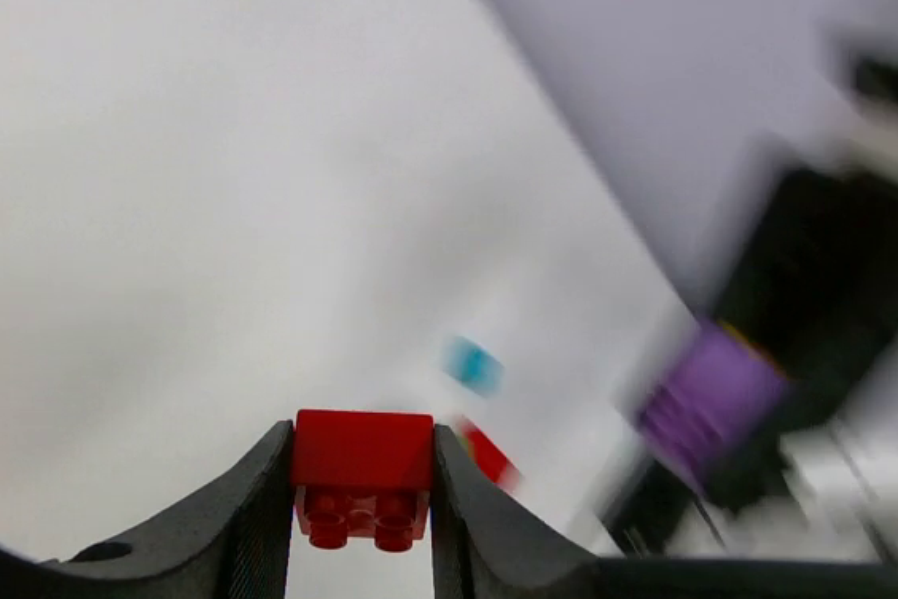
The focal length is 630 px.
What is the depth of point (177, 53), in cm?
49.9
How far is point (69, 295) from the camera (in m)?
0.407
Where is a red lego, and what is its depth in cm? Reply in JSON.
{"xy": [362, 475], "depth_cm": 13.5}
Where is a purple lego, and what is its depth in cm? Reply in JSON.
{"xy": [718, 391], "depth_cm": 23.9}
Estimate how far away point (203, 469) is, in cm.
42.1
